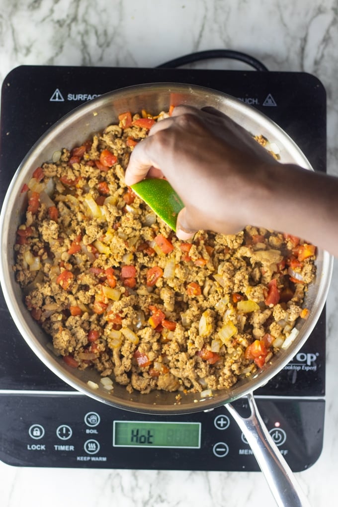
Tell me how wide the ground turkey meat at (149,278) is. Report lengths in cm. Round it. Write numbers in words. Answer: Twenty-four centimetres.
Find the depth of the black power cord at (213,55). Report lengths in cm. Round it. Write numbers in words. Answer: Sixty-six centimetres.
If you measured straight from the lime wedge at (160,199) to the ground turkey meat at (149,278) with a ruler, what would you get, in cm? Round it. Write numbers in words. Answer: Seven centimetres.
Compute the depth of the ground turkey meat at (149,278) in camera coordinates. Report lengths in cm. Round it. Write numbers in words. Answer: Sixty-two centimetres.
